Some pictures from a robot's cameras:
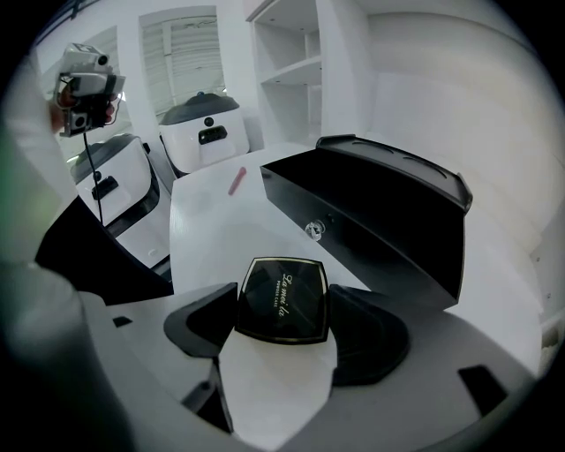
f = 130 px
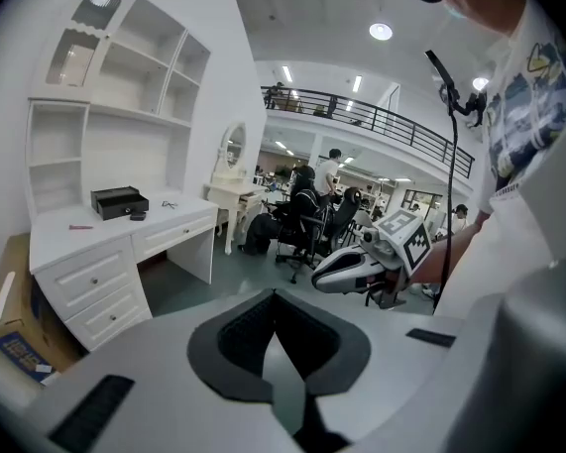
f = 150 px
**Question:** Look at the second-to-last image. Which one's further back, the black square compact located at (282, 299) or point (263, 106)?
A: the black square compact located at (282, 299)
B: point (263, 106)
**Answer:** B

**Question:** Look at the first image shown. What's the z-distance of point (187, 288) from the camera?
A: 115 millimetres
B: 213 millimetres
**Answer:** A

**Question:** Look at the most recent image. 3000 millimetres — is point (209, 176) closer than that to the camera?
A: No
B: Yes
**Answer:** B

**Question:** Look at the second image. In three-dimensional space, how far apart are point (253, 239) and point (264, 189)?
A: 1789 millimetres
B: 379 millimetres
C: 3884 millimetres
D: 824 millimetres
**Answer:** D

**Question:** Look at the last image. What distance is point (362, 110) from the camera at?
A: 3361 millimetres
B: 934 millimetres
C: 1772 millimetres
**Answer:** A

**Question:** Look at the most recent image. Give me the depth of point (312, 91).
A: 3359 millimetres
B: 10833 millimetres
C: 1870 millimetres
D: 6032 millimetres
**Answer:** A

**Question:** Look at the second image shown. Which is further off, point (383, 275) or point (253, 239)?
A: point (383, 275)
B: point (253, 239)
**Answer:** B

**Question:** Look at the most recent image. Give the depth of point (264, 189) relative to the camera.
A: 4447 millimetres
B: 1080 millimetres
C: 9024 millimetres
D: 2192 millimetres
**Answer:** D

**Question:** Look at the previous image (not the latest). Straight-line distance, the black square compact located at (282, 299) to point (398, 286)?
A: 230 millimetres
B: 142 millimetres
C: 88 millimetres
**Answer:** C

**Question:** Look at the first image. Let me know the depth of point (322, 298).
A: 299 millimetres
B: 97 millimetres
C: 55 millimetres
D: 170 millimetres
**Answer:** B

